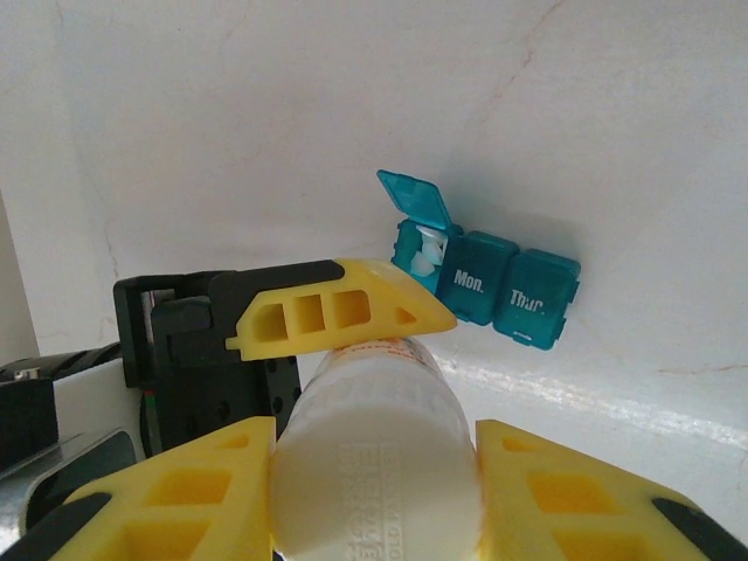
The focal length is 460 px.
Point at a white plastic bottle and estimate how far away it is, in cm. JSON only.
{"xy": [375, 476], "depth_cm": 7.6}
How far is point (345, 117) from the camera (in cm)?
25.0
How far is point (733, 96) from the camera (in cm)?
16.6
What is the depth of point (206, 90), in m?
0.298
